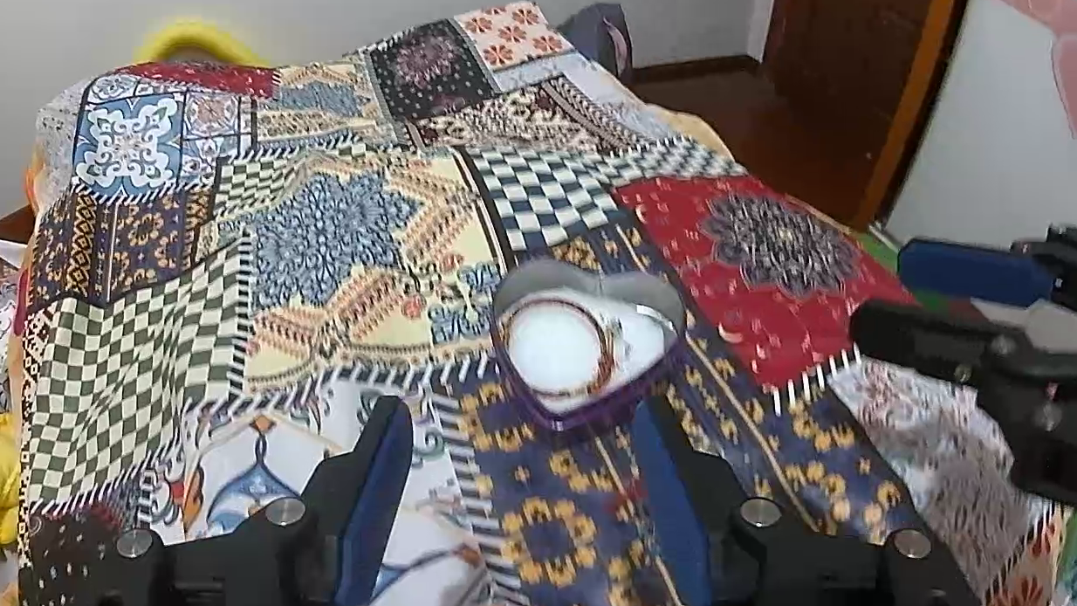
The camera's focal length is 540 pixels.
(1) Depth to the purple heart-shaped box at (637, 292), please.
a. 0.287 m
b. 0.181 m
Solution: a
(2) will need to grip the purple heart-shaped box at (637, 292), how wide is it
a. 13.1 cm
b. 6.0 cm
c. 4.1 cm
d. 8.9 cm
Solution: d
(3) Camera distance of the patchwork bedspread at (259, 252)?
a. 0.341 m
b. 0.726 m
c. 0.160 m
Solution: a
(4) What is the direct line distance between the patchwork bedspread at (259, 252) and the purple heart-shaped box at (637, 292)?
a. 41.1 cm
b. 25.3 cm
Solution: b
